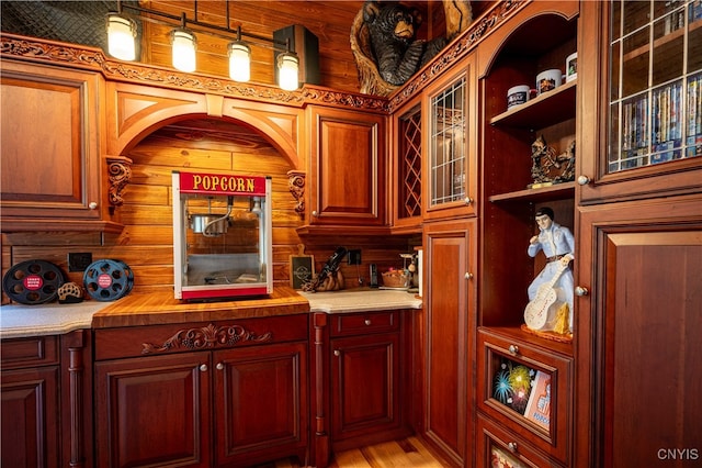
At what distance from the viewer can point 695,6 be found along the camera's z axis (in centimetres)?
83

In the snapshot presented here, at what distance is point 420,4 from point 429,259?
2.08m

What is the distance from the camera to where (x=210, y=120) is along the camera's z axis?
209 centimetres

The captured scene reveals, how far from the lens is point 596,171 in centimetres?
99

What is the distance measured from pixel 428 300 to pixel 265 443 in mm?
1127

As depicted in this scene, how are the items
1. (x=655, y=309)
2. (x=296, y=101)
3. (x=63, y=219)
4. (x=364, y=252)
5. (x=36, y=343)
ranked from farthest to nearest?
(x=364, y=252), (x=296, y=101), (x=63, y=219), (x=36, y=343), (x=655, y=309)

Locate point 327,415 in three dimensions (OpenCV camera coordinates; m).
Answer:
(-0.13, 0.99, 1.74)

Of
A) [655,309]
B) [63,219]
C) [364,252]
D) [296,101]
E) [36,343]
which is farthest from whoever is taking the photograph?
[364,252]

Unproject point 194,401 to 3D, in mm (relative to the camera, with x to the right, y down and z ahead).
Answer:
(-749, 802, 1530)

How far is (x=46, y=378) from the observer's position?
133 centimetres

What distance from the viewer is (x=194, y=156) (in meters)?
2.06

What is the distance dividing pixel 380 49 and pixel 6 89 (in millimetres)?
2018

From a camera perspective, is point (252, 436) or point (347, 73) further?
point (347, 73)

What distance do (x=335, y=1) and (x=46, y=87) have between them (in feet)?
6.21

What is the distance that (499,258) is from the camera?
1450 millimetres

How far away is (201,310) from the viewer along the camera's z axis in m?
1.51

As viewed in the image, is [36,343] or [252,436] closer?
[36,343]

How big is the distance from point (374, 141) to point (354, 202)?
432mm

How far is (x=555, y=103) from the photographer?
126 centimetres

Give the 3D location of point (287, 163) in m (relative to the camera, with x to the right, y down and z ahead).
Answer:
(-0.45, -0.50, 2.27)

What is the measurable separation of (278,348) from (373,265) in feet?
3.30

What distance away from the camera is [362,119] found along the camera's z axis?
2078mm

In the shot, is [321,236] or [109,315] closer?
[109,315]
